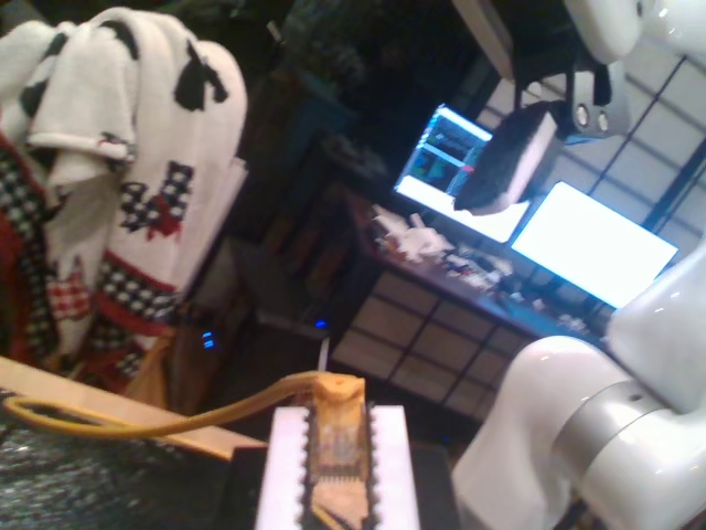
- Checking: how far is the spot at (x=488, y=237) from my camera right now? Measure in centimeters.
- around 221.7cm
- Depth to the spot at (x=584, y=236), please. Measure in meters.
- around 2.204m
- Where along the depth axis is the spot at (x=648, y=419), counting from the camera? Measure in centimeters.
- around 46.5cm
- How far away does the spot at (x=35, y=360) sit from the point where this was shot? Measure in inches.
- around 46.9in
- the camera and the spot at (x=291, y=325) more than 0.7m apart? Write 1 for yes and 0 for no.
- 1
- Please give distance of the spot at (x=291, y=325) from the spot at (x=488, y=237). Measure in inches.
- around 32.4in
